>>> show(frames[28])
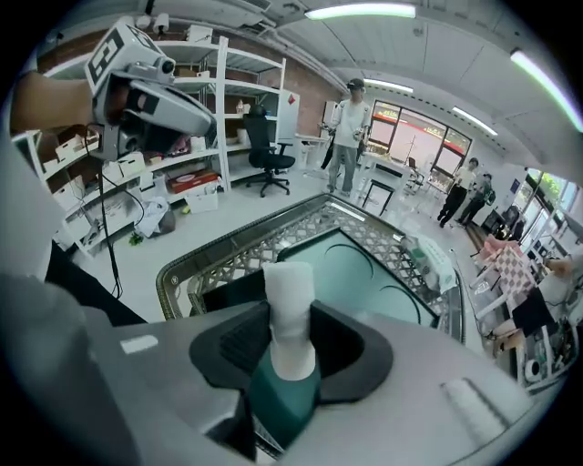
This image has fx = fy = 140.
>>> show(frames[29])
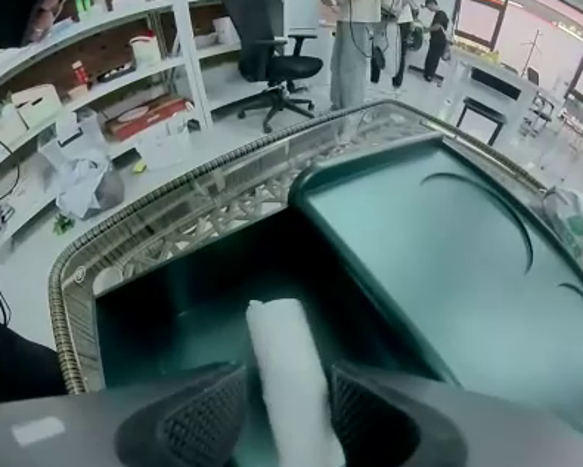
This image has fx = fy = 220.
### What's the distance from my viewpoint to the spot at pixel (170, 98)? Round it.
1.5 m

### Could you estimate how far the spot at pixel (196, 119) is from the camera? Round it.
1.6 m

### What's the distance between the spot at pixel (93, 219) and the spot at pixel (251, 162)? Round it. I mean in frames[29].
1.4 m

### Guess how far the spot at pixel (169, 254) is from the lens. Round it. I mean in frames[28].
0.9 m

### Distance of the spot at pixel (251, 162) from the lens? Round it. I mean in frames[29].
0.3 m

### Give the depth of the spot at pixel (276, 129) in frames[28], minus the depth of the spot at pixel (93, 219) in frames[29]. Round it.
0.8 m

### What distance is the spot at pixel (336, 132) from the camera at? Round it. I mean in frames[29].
0.3 m

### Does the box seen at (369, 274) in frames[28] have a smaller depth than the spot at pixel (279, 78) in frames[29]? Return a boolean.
true

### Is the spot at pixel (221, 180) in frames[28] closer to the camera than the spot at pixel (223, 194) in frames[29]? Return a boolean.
false

